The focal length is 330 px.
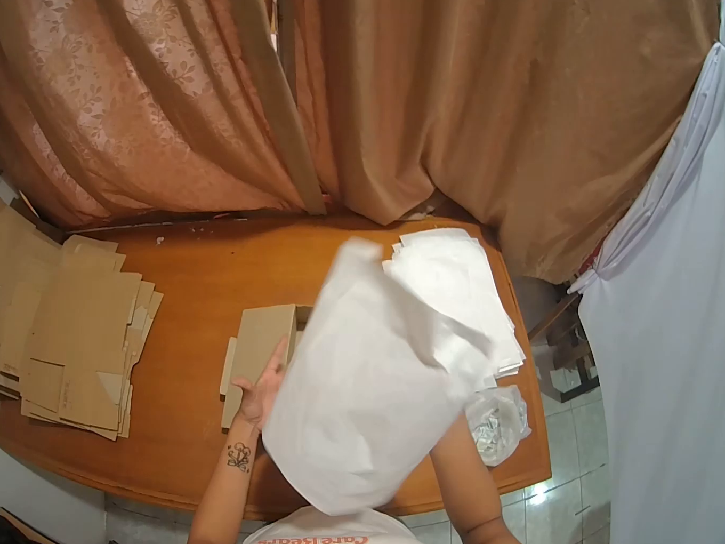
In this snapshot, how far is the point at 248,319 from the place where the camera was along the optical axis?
0.699 m

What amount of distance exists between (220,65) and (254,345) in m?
0.573

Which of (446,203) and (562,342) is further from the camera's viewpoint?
(562,342)

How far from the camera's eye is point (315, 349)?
0.313 m

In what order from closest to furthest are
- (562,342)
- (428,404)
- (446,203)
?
1. (428,404)
2. (446,203)
3. (562,342)

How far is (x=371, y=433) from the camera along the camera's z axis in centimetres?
24.3

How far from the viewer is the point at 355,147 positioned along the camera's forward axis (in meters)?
0.689

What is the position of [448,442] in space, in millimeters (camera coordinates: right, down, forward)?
(99, 187, 321)

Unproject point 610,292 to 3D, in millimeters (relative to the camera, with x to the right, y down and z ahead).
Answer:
(773, 55, 805)

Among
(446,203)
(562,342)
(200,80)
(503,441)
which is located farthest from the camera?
(562,342)

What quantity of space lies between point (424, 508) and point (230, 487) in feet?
1.475

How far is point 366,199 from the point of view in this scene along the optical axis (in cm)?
84.5

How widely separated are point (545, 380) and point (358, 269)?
1.601 m

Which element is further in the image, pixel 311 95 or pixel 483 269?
pixel 483 269

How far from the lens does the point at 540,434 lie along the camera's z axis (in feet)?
2.129

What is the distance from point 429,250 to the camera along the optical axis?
2.900 feet

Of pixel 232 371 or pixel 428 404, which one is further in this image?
pixel 232 371

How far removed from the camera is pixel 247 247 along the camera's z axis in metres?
0.862

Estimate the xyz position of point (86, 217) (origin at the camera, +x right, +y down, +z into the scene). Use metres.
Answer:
(-0.880, -0.184, 0.772)

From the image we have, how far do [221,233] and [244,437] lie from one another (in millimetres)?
619

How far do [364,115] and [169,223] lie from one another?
26.01 inches

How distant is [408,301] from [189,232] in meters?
0.811

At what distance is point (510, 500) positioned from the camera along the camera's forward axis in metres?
1.089
